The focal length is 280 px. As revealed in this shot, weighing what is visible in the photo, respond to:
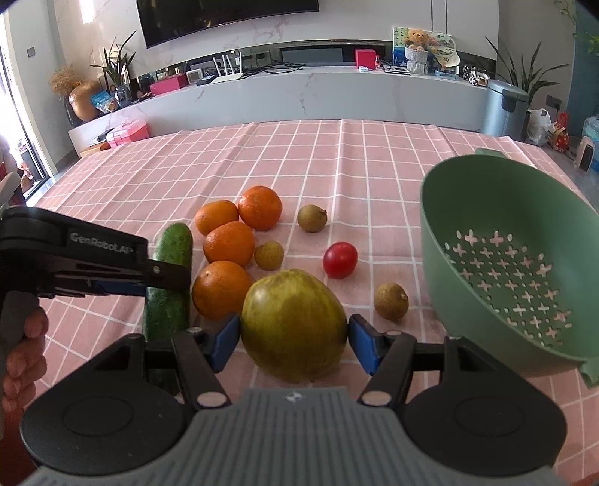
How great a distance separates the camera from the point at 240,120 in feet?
5.215

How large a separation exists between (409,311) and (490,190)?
134 mm

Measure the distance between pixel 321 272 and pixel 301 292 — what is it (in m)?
0.109

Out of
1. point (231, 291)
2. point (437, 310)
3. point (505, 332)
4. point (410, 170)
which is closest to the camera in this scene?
point (505, 332)

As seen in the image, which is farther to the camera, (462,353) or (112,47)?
(112,47)

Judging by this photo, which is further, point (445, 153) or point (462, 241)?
point (445, 153)

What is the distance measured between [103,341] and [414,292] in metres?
0.268

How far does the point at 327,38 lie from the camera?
1331 mm

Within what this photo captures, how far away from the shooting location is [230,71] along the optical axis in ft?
4.972

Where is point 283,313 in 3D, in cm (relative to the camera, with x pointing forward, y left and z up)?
(11.8, 0.5, -2.6)

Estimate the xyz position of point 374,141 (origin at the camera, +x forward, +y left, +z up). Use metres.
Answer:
(0.395, -0.119, 0.170)

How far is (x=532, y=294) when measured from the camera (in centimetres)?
18.1

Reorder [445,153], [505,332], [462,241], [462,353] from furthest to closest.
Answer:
1. [445,153]
2. [462,241]
3. [505,332]
4. [462,353]

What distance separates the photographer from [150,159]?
1.482ft

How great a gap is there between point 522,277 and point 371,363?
20.9cm

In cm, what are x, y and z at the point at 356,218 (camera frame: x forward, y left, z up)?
(27.1, -5.9, 3.3)

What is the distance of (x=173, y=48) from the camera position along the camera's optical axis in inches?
56.70

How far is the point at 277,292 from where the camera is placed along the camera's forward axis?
0.121m

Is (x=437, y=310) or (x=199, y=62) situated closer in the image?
(x=437, y=310)

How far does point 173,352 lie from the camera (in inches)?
3.20

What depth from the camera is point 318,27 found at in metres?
1.284

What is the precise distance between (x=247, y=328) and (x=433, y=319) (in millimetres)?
138

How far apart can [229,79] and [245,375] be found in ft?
5.671
